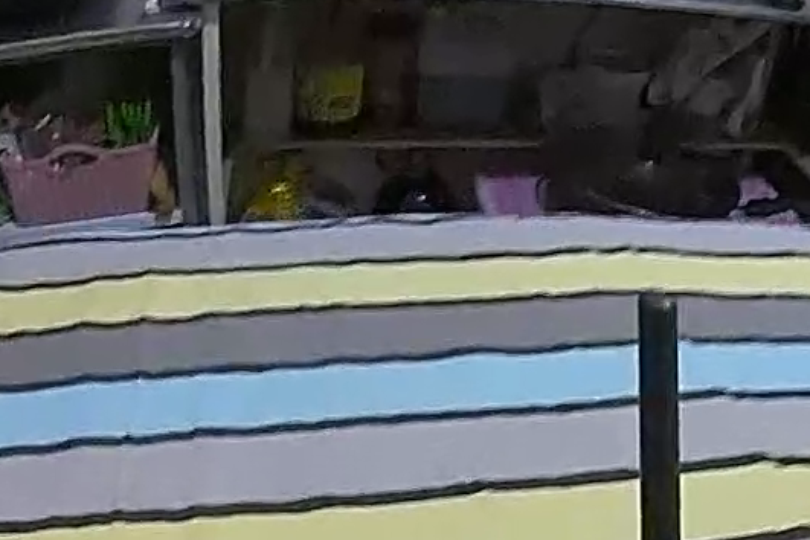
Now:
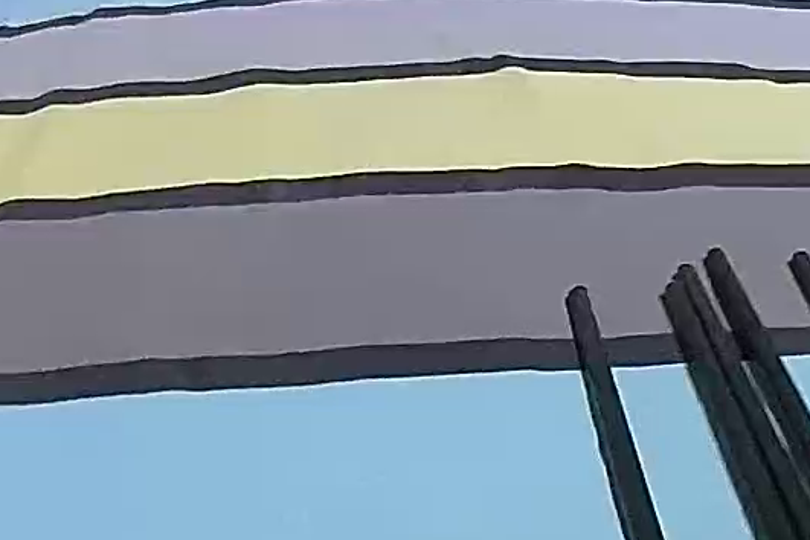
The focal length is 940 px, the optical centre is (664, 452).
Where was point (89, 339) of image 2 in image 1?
out of view
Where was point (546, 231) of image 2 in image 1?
out of view
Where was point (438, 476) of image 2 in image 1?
out of view
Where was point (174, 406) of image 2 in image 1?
out of view
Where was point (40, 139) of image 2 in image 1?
out of view
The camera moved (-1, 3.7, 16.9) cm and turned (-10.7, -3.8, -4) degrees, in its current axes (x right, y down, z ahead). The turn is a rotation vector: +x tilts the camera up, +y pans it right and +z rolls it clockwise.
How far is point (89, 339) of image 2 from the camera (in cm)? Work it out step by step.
Same point in image 1: out of view, so can't triangulate
Depth ≈ 15.2 cm
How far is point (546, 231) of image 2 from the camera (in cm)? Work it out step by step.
Same point in image 1: out of view, so can't triangulate
Depth ≈ 19.0 cm
